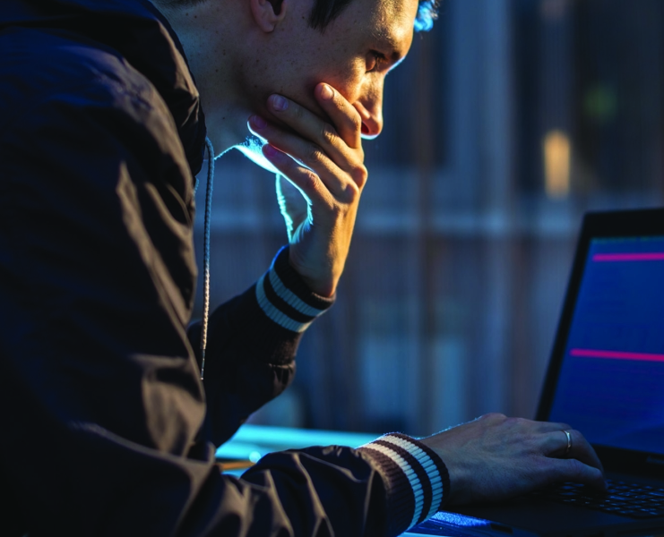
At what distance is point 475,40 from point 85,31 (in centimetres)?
148

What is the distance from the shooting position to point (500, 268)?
1933mm

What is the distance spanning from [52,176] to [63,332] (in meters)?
0.10

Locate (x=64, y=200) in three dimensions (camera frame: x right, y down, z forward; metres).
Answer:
(-0.18, -0.04, 0.49)

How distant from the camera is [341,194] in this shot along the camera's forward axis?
999 millimetres

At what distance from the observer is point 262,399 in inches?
41.2

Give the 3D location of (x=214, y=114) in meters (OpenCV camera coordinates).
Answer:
(-0.15, -0.20, 0.93)

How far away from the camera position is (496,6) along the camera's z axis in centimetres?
190

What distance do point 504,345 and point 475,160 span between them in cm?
49

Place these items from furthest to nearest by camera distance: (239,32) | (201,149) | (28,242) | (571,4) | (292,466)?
1. (571,4)
2. (239,32)
3. (201,149)
4. (292,466)
5. (28,242)

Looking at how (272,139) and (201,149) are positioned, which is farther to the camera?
(272,139)

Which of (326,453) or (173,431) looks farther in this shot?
(326,453)

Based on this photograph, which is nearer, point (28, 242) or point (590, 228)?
point (28, 242)

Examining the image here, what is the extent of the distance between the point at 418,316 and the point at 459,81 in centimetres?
62

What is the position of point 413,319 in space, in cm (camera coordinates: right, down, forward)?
(21, 13, 193)

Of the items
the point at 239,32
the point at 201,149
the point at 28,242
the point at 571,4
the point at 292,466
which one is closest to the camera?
the point at 28,242

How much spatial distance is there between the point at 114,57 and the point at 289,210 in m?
0.64

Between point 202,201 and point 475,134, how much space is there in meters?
0.73

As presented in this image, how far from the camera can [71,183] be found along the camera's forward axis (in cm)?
49

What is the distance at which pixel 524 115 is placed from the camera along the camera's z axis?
194 cm

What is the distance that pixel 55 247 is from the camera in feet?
1.57

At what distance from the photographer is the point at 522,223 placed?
1.96 meters

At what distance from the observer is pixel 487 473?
2.13ft
